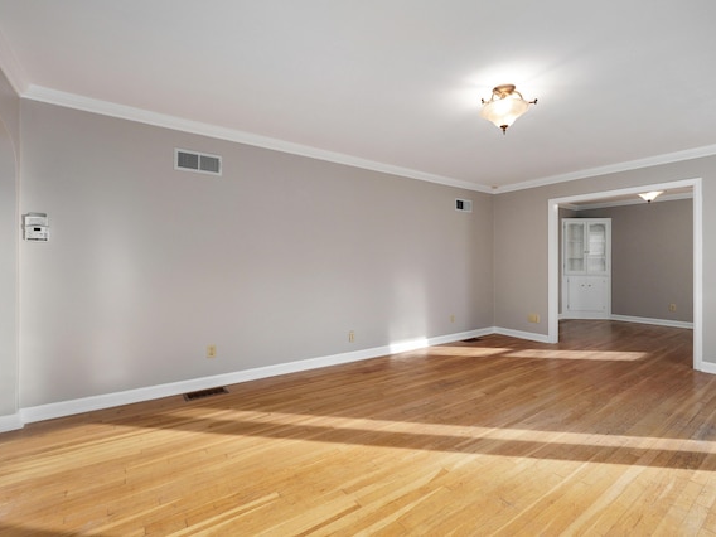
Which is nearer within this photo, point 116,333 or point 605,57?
point 605,57

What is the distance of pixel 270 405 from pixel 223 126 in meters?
2.81

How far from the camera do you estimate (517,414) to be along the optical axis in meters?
3.08

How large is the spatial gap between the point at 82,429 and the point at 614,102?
16.7ft

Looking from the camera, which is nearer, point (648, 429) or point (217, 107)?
point (648, 429)

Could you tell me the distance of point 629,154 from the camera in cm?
442

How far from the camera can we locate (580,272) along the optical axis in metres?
8.03

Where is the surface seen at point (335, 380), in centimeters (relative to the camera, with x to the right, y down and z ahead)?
(-24, 125, 405)

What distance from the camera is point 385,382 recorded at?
396cm

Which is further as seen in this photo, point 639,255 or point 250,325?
point 639,255

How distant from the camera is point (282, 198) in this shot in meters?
4.26

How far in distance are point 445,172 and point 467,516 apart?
4.59 metres

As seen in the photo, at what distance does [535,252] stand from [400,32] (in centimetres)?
475

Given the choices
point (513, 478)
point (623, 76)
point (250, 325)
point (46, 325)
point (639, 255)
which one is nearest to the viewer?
point (513, 478)

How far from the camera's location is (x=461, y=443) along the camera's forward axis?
2.59 metres

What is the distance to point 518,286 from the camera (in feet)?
20.2

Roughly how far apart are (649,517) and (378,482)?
1.42 m

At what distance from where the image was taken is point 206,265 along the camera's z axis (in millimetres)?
3775

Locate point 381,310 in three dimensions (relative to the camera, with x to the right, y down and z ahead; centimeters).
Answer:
(34, 60, 510)

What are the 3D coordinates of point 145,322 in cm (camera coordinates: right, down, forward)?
(-199, 50, 348)

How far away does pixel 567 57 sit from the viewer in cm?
234

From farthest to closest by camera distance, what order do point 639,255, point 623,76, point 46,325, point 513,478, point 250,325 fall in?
point 639,255, point 250,325, point 46,325, point 623,76, point 513,478

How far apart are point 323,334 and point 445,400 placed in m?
1.77
